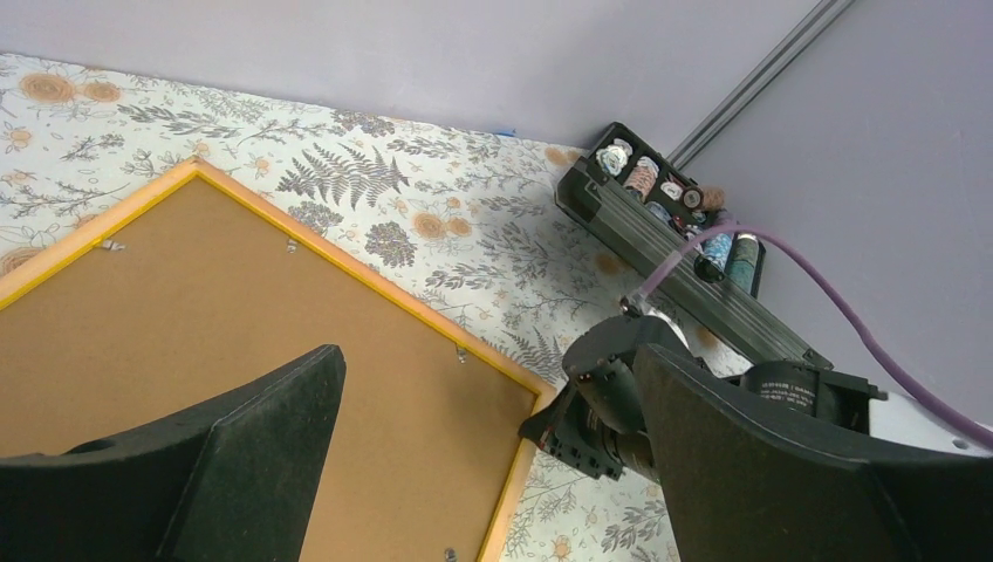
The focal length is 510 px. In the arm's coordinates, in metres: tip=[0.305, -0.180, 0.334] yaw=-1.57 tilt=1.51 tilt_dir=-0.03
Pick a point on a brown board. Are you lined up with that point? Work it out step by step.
Brown board: pixel (163, 321)
Going straight down, the gripper lands at: (308, 532)
Offset right in the image ≈ -0.149 m
Offset up in the image ≈ 0.147 m
Image right, in the arm's axes = (cos(yaw), sin(yaw)) = (cos(-1.57), sin(-1.57)) = (0.001, -1.000)
Image up, in the arm's axes = (-sin(yaw), cos(yaw)) = (1.000, 0.001)
Move = offset right · image right + offset up · image up = -0.149 · (0.001, -1.000) + 0.147 · (1.000, 0.001) = (0.147, 0.149) m
Goal = tip + move = (0.305, -0.180) + (0.147, 0.149) = (0.452, -0.031) m
Length of the move = √(0.147² + 0.149²) = 0.209 m
Lined up (within 0.02 m)? 0.209 ≥ 0.02, so no
